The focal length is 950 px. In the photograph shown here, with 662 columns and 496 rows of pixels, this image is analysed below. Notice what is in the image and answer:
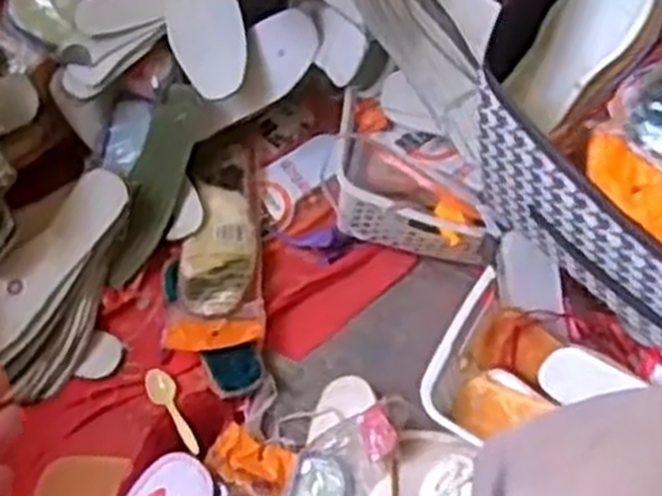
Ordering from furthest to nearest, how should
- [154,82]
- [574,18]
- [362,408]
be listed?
[154,82]
[362,408]
[574,18]

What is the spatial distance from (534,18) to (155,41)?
0.37 metres

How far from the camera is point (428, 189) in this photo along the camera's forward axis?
0.86m

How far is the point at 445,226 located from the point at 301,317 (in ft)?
0.57

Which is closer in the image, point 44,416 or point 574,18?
point 574,18

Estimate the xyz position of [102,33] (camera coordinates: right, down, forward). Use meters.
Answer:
(-0.218, -0.205, 0.908)

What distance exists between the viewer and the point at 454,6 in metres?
0.86

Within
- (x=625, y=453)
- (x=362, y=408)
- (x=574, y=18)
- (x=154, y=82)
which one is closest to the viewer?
(x=625, y=453)

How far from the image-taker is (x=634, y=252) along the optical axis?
590 millimetres

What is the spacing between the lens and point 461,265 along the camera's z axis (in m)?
0.91

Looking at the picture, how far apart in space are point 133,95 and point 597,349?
49.8 cm

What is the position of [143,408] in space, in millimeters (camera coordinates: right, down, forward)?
(-171, 146, 868)

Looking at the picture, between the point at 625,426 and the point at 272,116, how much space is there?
2.324 ft

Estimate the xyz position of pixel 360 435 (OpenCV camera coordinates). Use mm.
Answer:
(25, 156, 792)

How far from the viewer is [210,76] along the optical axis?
35.26 inches

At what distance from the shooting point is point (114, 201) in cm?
91.6

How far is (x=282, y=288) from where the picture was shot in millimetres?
925

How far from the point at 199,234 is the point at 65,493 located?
0.27 m

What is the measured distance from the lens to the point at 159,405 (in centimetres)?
86.2

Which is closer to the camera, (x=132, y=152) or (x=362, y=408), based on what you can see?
(x=362, y=408)

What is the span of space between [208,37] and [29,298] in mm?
294

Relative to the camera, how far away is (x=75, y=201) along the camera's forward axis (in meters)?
0.93

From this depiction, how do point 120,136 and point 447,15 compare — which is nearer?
point 447,15
